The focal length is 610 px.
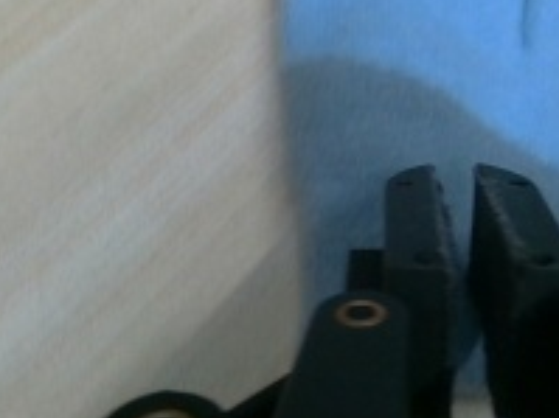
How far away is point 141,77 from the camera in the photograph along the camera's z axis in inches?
5.46

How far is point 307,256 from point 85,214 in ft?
0.148

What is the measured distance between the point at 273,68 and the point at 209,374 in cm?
6.6

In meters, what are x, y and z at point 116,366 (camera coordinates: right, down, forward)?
(-0.030, 0.029, 0.124)

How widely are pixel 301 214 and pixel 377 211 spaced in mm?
20

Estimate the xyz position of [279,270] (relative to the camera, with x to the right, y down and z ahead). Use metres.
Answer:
(0.001, 0.012, 0.127)

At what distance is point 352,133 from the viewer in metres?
0.114

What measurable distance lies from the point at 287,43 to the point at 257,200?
35 millimetres

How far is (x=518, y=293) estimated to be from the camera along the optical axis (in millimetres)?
71

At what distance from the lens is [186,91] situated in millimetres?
138

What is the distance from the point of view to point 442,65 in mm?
119

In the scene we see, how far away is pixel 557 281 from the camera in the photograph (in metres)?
0.070

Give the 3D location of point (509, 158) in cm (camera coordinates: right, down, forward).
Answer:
(4.5, -1.0, 11.4)

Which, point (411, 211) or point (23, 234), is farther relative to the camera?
point (23, 234)

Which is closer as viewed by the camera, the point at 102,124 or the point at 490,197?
the point at 490,197

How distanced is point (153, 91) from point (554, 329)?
0.099 meters

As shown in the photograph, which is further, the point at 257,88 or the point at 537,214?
the point at 257,88

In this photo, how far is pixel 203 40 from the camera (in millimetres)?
140

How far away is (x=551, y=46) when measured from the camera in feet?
0.402

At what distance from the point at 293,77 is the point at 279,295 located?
46 millimetres

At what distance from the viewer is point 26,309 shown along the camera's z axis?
5.02 inches
